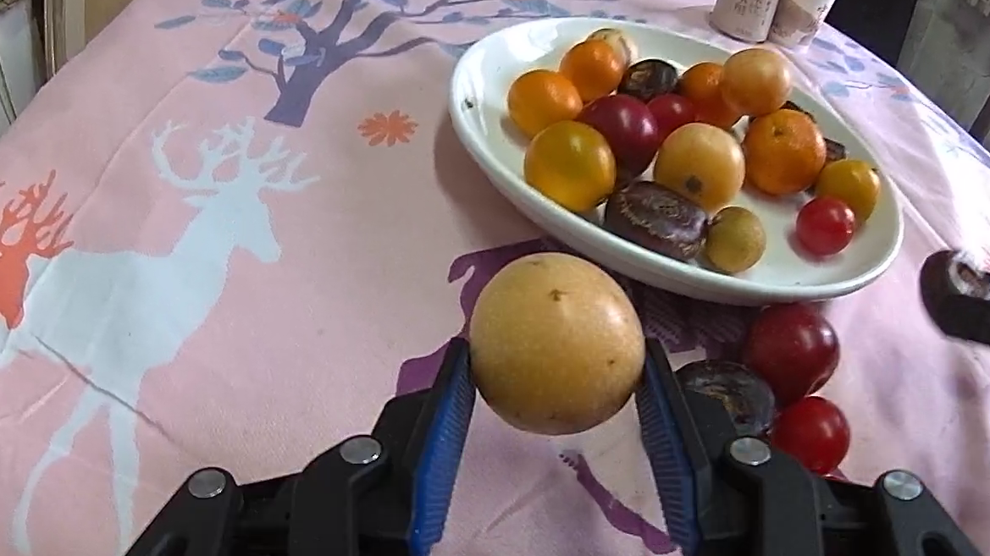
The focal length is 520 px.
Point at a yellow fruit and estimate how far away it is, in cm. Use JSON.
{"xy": [556, 343], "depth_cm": 10.0}
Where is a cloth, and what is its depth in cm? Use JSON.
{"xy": [137, 430], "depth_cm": 12.0}
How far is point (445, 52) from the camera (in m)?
0.347
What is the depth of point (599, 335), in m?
0.102
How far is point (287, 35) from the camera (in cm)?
34.8
